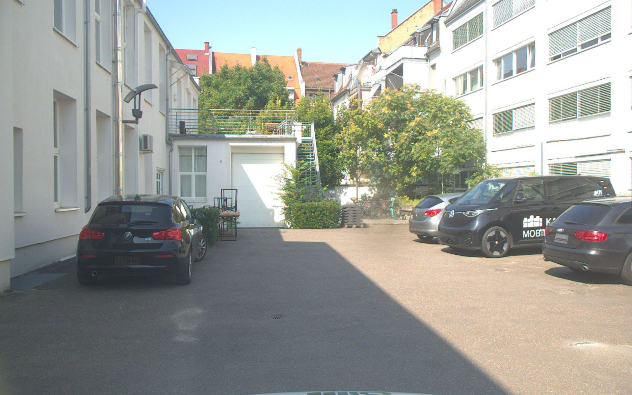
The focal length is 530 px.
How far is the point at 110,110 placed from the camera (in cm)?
1491

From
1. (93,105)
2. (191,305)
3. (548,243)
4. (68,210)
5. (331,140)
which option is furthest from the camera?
(331,140)

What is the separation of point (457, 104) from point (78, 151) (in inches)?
930

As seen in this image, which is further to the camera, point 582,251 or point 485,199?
point 485,199

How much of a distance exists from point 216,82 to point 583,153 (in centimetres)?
4114

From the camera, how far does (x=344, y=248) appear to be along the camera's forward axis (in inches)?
580

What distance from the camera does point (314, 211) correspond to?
884 inches

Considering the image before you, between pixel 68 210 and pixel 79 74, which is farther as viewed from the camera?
pixel 79 74

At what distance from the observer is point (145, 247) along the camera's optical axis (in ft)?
26.7

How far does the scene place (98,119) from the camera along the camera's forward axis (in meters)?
15.0

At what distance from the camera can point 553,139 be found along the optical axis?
2634 centimetres

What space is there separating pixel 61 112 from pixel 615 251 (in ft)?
38.2

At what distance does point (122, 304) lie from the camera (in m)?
7.74

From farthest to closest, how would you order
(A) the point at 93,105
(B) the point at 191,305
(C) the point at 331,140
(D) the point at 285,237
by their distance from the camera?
(C) the point at 331,140 → (D) the point at 285,237 → (A) the point at 93,105 → (B) the point at 191,305

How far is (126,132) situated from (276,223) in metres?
9.16

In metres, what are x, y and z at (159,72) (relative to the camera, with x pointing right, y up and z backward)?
(-6.68, 4.81, -22.01)

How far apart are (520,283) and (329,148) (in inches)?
1052

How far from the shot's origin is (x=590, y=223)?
9123 millimetres

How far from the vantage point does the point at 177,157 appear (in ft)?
78.4

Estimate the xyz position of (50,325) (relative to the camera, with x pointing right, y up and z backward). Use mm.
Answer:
(-3112, -1441, -6111)

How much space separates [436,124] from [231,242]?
1839 centimetres

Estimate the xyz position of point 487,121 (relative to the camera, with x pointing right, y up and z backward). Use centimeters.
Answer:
(1001, 419, -3204)

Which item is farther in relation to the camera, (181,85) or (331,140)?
(331,140)
